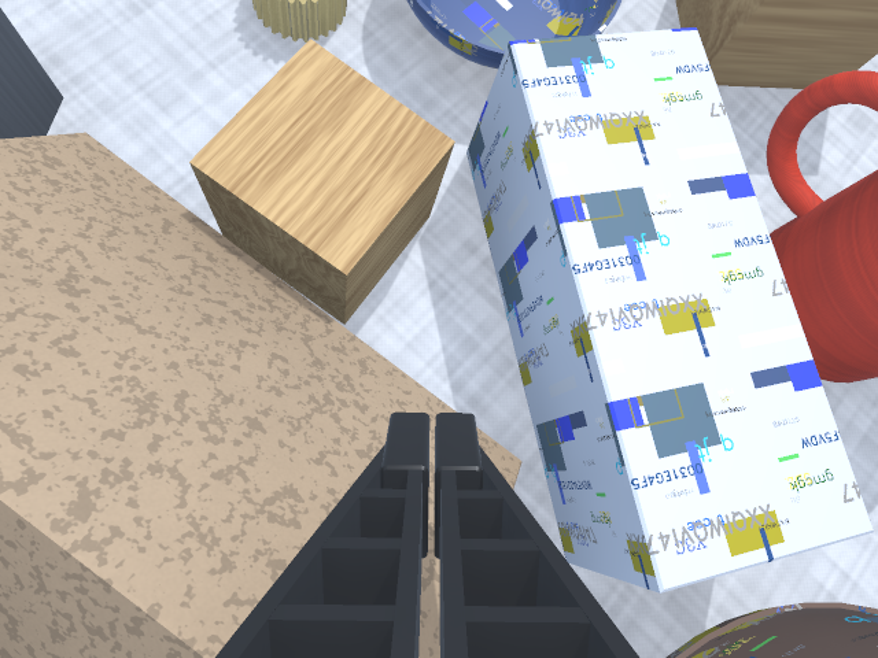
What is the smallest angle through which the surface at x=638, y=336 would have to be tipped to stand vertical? About 90 deg
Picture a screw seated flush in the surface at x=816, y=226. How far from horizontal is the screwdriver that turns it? About 0 deg
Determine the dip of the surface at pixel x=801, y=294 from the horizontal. About 90 deg
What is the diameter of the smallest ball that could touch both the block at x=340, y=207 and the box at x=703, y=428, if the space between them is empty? About 2.0 centimetres
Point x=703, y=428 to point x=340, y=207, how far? About 11.2 centimetres
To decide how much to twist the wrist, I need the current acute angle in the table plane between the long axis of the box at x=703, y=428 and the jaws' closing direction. About 77 deg
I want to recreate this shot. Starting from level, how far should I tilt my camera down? About 73 deg
